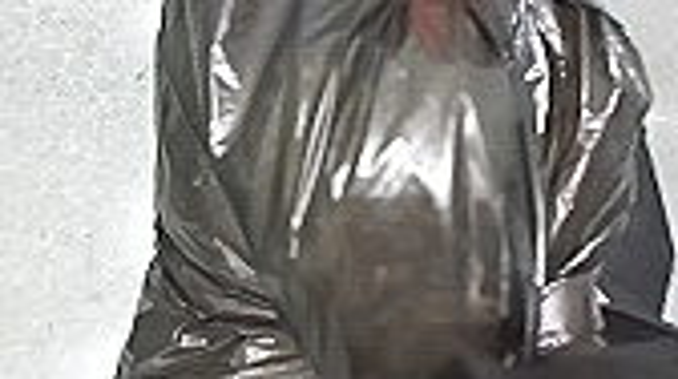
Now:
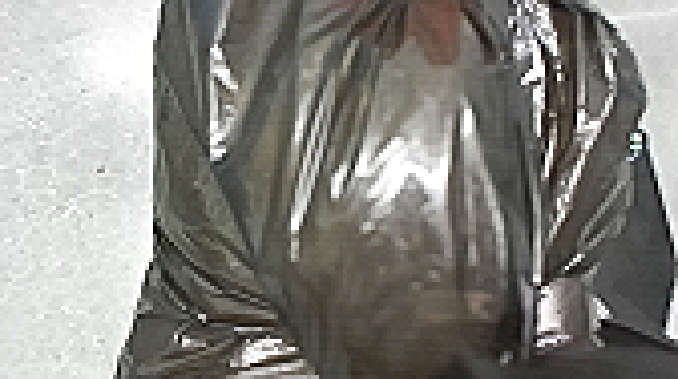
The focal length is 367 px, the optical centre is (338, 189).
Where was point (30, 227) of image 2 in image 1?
[58, 109]
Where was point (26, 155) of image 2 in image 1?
[76, 40]
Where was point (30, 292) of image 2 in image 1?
[38, 169]
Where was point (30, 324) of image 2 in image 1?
[28, 199]
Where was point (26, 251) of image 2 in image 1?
[47, 130]
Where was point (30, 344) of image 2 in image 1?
[22, 218]
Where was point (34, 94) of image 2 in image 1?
out of view
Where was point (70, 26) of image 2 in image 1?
out of view
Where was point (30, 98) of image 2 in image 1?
out of view
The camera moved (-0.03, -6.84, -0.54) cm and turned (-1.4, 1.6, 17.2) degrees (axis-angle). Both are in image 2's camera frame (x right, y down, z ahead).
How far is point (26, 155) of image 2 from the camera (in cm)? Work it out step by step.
In image 1: (76, 40)
Lens distortion: small
With the camera's turn undone = (76, 40) rotated by (1.4, -1.6, -17.2) degrees = (23, 115)
Parallax in y = 115 - 155 = -40 px
Pixels from centre = 115 - 189 = -74 px
Depth = (focal length * move down - pixels from centre * move ahead) / parallax = (367 * (-6.84) - (-74) * (-0.54)) / (-40) = (-2510.28 - 39.96) / (-40) = -2550.24 / (-40) = 63.8 cm
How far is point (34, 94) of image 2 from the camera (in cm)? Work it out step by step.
In image 1: out of view, so can't triangulate
Depth by eye: about 64.6 cm
